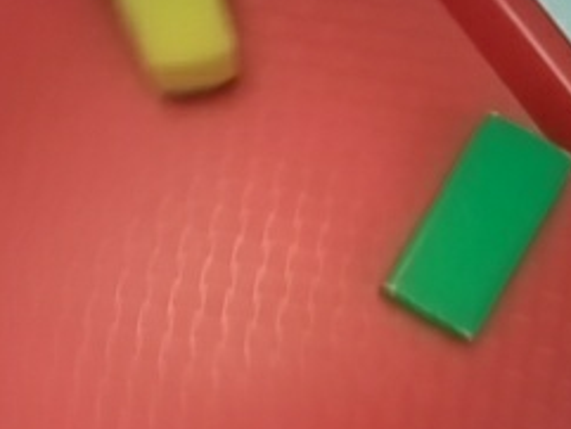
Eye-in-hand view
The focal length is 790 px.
The real-world width of the green block near column 460, row 257 is close to one inch.
